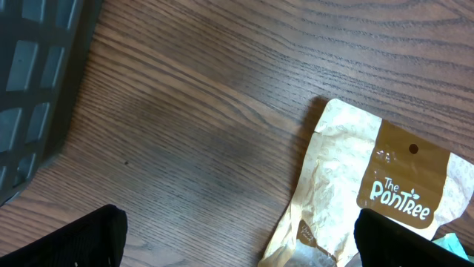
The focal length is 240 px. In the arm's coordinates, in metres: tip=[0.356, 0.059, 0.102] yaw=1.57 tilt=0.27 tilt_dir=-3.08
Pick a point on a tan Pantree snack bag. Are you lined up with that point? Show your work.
Tan Pantree snack bag: at (374, 167)
Where the gripper would land: (239, 149)
Gap right in the picture ≈ 0.098 m
Gap up in the picture ≈ -0.003 m
Picture right, in the arm's axes = (cos(yaw), sin(yaw)) = (cos(1.57), sin(1.57)) = (0.001, 1.000)
Picture up, in the arm's axes = (-sin(yaw), cos(yaw)) = (-1.000, 0.001)
Move = gap right * picture right + gap up * picture up = 0.098 * (0.001, 1.000) + (-0.003) * (-1.000, 0.001) = (0.003, 0.098) m
New position = tip + move = (0.356, 0.059) + (0.003, 0.098) = (0.359, 0.157) m
Length of the move = sqrt(0.003^2 + 0.098^2) = 0.098 m
Lined up (within 0.02 m)? 0.098 >= 0.02, so no
